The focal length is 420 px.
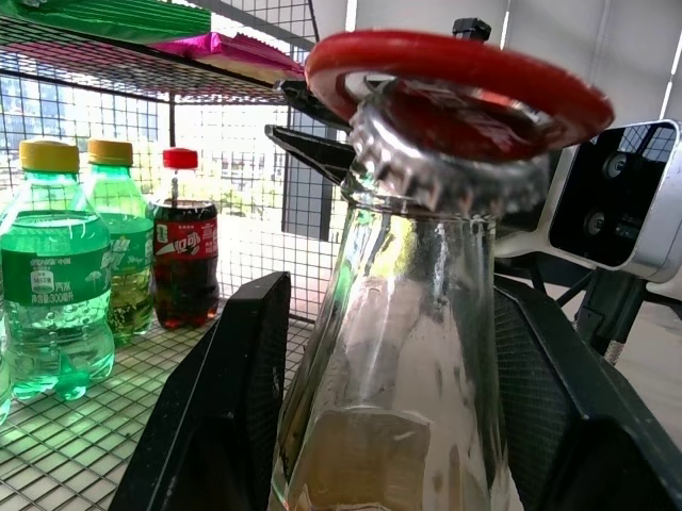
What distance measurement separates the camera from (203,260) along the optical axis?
366 millimetres

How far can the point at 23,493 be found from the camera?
0.19 m

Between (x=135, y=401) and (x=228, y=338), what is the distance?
0.785 feet

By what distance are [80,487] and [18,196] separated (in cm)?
16.1

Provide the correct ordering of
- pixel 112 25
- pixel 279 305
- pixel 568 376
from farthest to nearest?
1. pixel 112 25
2. pixel 279 305
3. pixel 568 376

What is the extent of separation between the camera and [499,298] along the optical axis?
84 mm

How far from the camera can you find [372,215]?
0.08m

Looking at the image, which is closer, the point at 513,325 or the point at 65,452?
the point at 513,325

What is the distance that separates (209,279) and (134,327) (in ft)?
0.24

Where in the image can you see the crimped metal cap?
(448, 176)

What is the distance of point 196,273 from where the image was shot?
0.36m

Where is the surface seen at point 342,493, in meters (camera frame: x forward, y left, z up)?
(0.076, 0.000, -0.043)

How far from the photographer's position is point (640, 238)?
0.13 m

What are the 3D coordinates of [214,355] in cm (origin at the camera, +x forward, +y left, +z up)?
(6.8, 2.1, -1.6)

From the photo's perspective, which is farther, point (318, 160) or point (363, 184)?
point (318, 160)

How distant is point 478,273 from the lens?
0.08 m

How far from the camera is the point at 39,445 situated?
0.22 m
